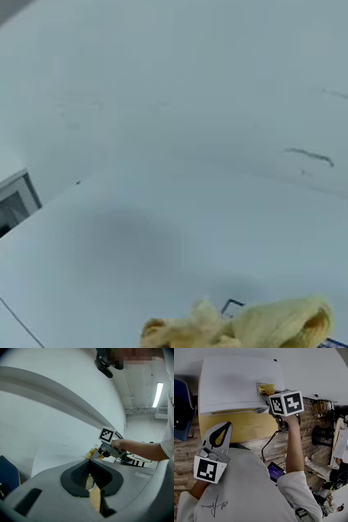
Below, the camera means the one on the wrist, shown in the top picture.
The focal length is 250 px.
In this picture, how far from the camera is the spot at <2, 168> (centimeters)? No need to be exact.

125

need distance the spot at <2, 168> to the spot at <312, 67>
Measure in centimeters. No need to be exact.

142

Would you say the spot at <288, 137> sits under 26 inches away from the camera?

Yes

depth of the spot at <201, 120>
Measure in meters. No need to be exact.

0.47

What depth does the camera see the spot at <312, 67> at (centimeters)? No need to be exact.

32

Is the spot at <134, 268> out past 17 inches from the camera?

No

